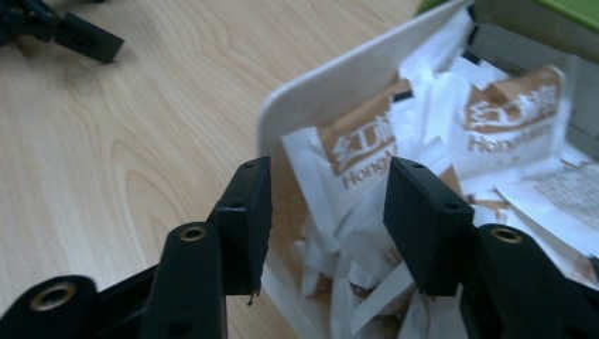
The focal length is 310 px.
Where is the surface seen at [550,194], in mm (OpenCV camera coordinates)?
(95, 10, 116)

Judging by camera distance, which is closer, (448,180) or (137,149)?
(448,180)

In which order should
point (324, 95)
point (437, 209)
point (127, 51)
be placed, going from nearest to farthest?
point (437, 209), point (324, 95), point (127, 51)

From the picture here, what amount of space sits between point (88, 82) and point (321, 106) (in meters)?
0.22

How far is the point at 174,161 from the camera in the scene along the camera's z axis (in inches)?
7.99

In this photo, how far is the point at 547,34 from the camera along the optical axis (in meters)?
0.11

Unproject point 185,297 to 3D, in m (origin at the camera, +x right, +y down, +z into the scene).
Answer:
(-0.019, 0.021, 0.050)

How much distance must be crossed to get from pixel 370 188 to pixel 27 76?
273mm

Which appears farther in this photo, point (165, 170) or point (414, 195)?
point (165, 170)

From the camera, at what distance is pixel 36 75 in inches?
9.19

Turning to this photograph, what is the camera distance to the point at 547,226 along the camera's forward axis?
10.7 centimetres

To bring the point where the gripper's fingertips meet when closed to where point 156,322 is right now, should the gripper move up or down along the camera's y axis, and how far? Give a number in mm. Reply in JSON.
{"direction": "down", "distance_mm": 16}

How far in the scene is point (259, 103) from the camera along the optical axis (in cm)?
23.8

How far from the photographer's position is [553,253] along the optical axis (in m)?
0.10

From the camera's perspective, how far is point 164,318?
46 millimetres

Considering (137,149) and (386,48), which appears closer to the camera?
(386,48)

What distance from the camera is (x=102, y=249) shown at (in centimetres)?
16.8

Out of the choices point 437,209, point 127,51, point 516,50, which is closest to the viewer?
point 437,209

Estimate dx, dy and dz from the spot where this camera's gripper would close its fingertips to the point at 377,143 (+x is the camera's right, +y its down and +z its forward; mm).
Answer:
(20, -16, 0)

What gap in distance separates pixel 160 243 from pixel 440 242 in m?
0.15

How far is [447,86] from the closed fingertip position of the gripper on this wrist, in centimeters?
5.9

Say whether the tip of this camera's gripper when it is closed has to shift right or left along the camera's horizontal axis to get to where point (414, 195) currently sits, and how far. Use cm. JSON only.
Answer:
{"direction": "right", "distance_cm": 2.0}

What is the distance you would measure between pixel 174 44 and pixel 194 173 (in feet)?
0.45

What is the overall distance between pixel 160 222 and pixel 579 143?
21.2 cm

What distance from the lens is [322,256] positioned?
4.50 inches

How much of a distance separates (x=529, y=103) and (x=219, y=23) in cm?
26.7

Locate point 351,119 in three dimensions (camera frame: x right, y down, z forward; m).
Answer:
(0.019, -0.018, 0.111)
